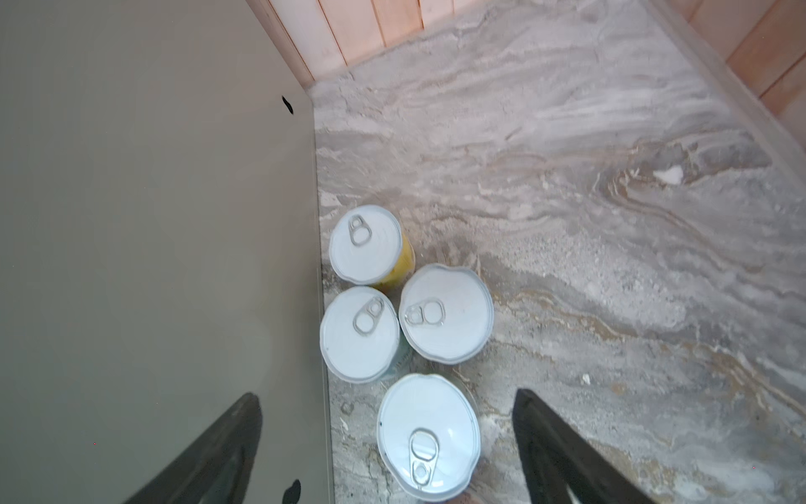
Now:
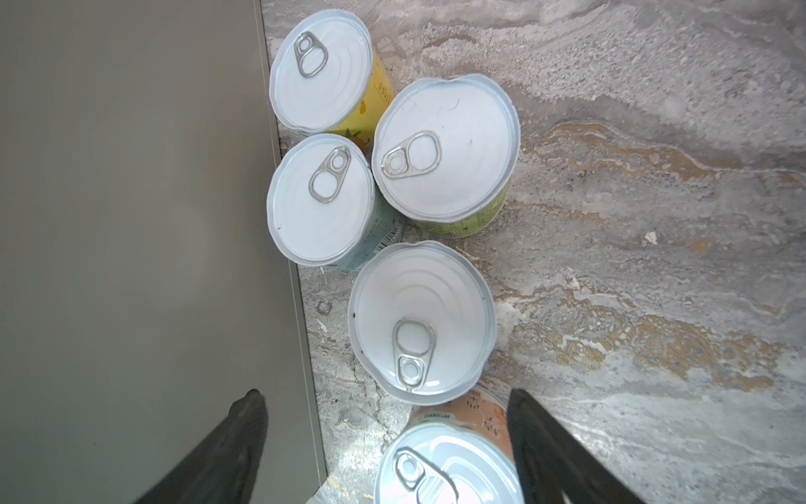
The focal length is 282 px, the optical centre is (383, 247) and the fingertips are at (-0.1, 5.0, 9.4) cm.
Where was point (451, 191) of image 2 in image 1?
[451, 341]
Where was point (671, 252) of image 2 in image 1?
[599, 391]
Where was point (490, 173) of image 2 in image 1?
[476, 333]
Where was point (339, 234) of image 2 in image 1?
[373, 360]
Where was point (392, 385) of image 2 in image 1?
[407, 483]
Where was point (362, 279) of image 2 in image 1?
[388, 397]
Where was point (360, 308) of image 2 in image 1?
[385, 419]
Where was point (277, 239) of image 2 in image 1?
[326, 357]
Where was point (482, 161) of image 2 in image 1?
[470, 324]
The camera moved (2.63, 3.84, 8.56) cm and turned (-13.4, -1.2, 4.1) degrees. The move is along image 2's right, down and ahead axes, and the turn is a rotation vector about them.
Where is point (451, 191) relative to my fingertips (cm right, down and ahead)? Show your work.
Match in image 1: (451, 341)
Lens distortion: small, but non-square pixels can throw off triangulation
Depth ~ 14.2 cm
Right of the camera = (x - centre x) * depth / focal length = (451 - 383) * 14.2 / 282 = 3.4 cm
Down from the camera = (y - centre y) * depth / focal length = (191 - 247) * 14.2 / 282 = -2.8 cm
Offset = (right, down, depth) - fingertips = (3.4, -2.8, 14.2) - (-0.1, 5.0, 9.4) = (3.5, -7.8, 4.8) cm
Between the fingers? no
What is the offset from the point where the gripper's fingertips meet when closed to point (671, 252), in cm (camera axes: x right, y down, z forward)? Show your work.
Match in image 1: (599, 391)
Lens distortion: small
With the camera's turn undone = (599, 391) rotated by (13.4, 1.2, -4.1) degrees = (598, 303)
Shift in x = 598 - 671 = -73 px
Pixels from centre = 598 - 383 = 215 px
Depth = (focal length * move right - pixels from centre * move ahead) / shift = (282 * 2.63 - 215 * 8.56) / (-73) = (741.66 - 1840.4) / (-73) = -1098.74 / (-73) = 15.1 cm
Right of the camera = (x - centre x) * depth / focal length = (671 - 383) * 15.1 / 282 = 15.4 cm
Down from the camera = (y - centre y) * depth / focal length = (252 - 247) * 15.1 / 282 = 0.3 cm
Offset = (right, down, depth) - fingertips = (15.4, 0.3, 15.1) - (-0.1, 5.0, 9.4) = (15.5, -4.7, 5.7) cm
Between the fingers? no
